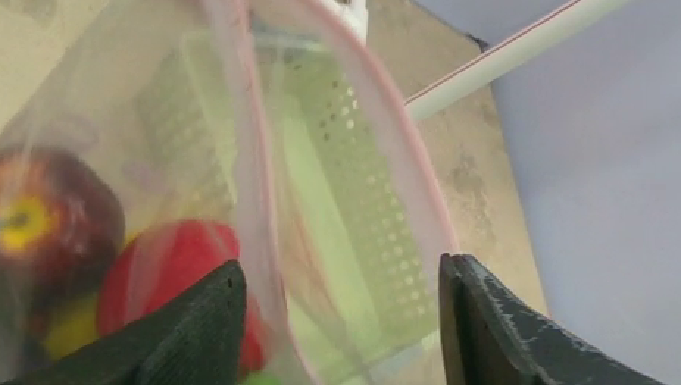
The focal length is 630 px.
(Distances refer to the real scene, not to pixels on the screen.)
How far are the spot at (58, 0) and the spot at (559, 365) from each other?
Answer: distance from the spot at (58, 0) to the spot at (559, 365) is roughly 20.3 in
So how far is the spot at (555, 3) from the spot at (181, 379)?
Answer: The estimated distance from the spot at (181, 379) to the spot at (555, 3) is 42.5 in.
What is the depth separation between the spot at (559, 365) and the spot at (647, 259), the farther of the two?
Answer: The camera's distance to the spot at (647, 259) is greater than its distance to the spot at (559, 365) by 30.7 in.
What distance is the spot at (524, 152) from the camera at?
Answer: The depth of the spot at (524, 152) is 41.3 in.
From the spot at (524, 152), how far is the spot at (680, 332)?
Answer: Between the spot at (524, 152) and the spot at (680, 332), the distance is 14.7 in.
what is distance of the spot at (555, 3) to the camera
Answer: Seen from the camera, the spot at (555, 3) lies at a depth of 41.0 in.
